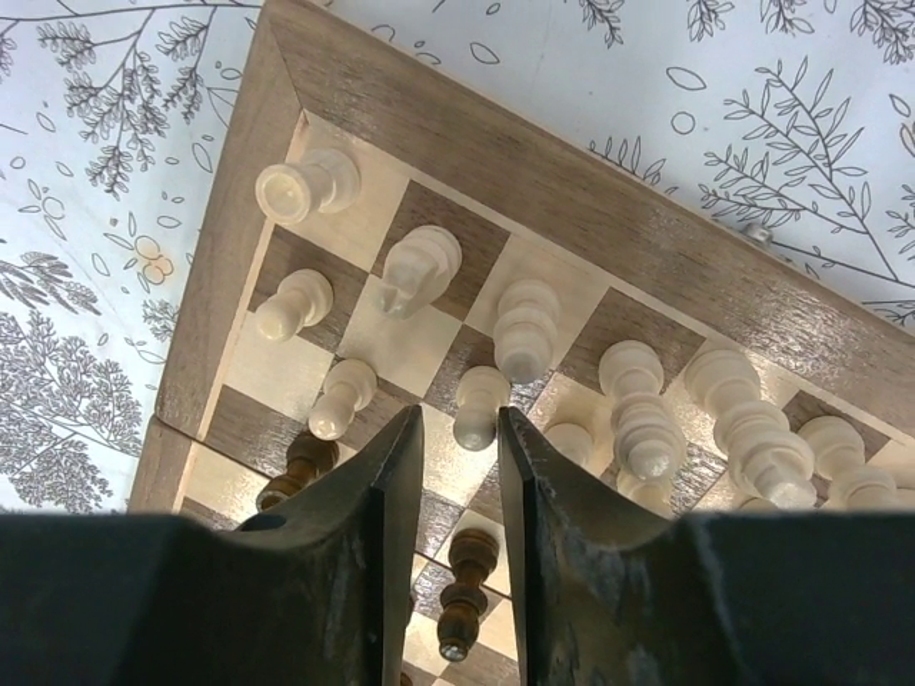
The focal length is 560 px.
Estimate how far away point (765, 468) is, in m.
0.11
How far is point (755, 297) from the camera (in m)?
0.15
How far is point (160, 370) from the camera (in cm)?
22.2
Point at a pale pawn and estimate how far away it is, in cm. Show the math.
Position in the image: (350, 385)
Endpoints: (323, 388), (358, 411)
Apparent size = √((358 - 323)² + (411 - 388)²) = 42 px
Actual size ≈ 1.3 cm
Depth = focal length × actual size / apparent size = 560 × 1.3 / 42 = 17.3 cm
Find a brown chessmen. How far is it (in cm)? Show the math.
Position in the image: (475, 549)
Endpoints: (443, 591), (486, 599)
Apparent size = √((486 - 443)² + (599 - 591)²) = 44 px
Actual size ≈ 1.4 cm
Depth = focal length × actual size / apparent size = 560 × 1.4 / 44 = 17.8 cm
